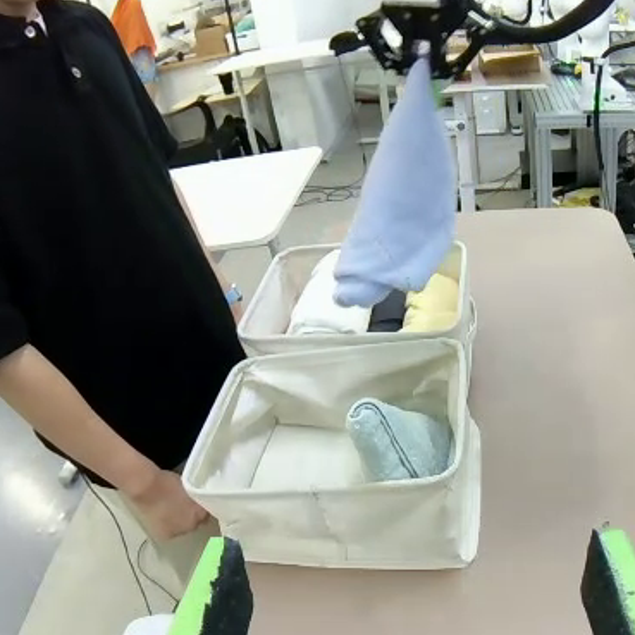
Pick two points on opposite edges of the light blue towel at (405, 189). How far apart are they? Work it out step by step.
Physical size ≈ 8.8 cm
Edges: (366, 176), (454, 206)
Size in pixels = √((454 - 366)² + (206 - 176)²) = 93 px
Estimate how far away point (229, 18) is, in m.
3.31
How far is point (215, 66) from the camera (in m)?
3.42
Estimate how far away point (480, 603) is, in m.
0.59
